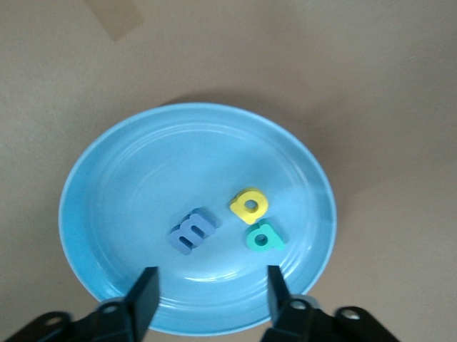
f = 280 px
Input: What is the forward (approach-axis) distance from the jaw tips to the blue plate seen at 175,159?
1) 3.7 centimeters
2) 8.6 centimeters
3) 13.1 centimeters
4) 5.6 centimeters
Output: 1
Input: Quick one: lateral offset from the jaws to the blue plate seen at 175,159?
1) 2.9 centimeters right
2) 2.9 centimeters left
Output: 2
